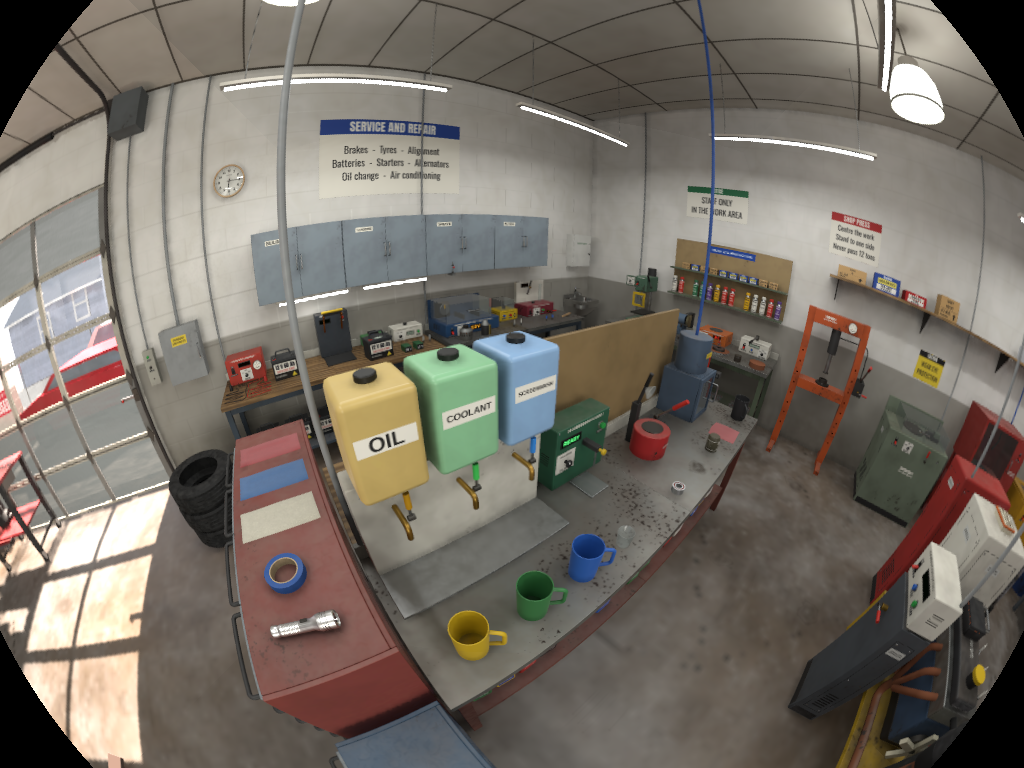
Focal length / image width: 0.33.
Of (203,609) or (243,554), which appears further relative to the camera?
(203,609)

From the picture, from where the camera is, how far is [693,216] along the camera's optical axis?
342.0 cm

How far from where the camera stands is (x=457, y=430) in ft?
2.86

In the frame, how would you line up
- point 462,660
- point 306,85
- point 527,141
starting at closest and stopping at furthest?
point 462,660
point 306,85
point 527,141

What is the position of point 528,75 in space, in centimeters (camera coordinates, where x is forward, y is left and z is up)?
(261.1, -17.6, 329.9)

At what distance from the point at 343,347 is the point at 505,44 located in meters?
3.23

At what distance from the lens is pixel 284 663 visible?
420mm

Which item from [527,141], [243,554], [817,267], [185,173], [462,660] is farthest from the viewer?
[527,141]

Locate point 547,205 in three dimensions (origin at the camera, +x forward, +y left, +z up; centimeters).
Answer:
(407.6, -46.7, 235.0)

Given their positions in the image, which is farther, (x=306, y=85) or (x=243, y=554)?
(x=306, y=85)

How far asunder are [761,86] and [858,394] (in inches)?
123.39

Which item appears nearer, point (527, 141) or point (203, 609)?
point (203, 609)

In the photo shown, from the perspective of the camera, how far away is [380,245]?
2726 millimetres

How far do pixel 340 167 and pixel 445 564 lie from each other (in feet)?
10.69

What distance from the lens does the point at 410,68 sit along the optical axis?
2.29 metres

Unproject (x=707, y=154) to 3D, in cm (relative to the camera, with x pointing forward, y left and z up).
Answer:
(295.8, -232.2, 272.5)

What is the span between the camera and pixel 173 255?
1741 mm

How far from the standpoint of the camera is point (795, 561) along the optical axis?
1.69 metres

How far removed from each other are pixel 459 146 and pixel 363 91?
48.27 inches

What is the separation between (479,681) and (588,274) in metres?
5.16

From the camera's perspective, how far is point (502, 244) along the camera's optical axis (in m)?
3.52

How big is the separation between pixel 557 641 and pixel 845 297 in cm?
395.9

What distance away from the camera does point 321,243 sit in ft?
7.83
